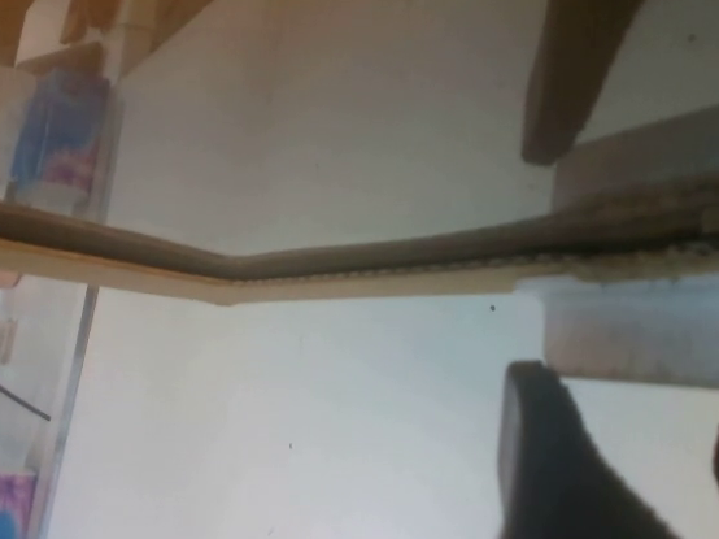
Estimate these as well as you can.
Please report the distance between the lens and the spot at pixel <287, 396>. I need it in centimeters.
~47.1 centimeters

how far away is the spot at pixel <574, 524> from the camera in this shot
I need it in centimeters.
~7.3 centimeters

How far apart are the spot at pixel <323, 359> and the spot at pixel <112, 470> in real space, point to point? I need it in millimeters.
~309 millimeters

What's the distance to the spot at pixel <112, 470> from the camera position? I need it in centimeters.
~66.2 centimeters

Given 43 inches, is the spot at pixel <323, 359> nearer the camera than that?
yes

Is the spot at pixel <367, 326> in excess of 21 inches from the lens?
no

